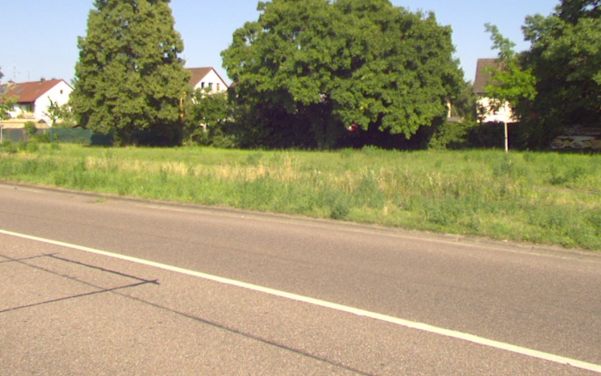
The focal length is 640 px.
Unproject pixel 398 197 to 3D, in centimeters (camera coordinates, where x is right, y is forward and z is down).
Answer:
(201, 1342, 17)

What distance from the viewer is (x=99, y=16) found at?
4896 cm

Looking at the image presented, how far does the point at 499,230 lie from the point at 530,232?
1.34 feet

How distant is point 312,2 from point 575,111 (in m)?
17.4

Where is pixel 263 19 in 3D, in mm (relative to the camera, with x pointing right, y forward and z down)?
(-2684, 45677, -11865)

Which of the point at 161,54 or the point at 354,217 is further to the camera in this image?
the point at 161,54

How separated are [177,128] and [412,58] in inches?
914

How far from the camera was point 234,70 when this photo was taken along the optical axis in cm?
4051

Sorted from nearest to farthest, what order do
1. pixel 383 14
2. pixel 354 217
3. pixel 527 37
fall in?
1. pixel 354 217
2. pixel 527 37
3. pixel 383 14

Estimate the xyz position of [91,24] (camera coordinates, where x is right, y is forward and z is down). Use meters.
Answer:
(-15.94, 47.64, -12.08)

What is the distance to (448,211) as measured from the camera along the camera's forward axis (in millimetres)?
10837

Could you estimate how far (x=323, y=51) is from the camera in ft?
117

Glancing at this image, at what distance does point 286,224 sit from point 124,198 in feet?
16.1

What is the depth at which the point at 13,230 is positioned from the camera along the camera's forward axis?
9.85 m

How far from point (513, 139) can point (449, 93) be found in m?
9.22

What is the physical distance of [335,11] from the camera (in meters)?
37.6

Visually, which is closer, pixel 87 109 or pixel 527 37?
pixel 527 37

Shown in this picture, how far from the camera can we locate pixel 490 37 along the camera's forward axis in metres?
34.8

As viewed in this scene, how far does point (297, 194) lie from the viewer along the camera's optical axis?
12.9 m

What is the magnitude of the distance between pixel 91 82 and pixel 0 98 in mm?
11258

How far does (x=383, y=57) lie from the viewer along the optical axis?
1492 inches

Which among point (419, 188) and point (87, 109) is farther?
point (87, 109)

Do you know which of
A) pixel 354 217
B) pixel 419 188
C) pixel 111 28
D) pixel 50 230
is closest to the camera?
pixel 50 230
